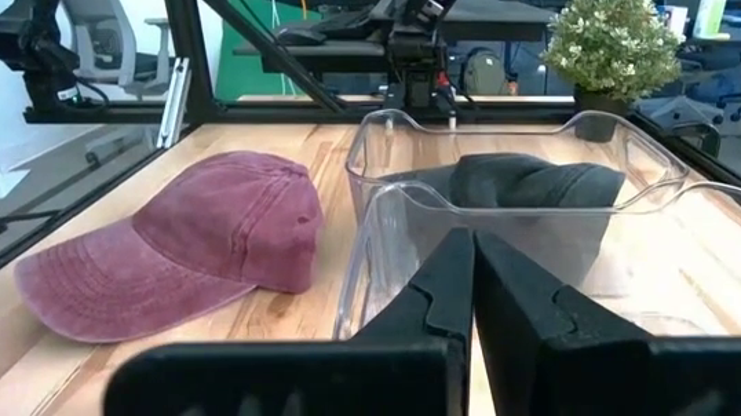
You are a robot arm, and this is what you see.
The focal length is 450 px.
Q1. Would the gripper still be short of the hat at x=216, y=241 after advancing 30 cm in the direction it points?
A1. no

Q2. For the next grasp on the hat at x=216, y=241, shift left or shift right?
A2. left

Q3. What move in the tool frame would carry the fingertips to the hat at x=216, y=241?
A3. left 18.3 cm, down 12.0 cm and forward 21.0 cm

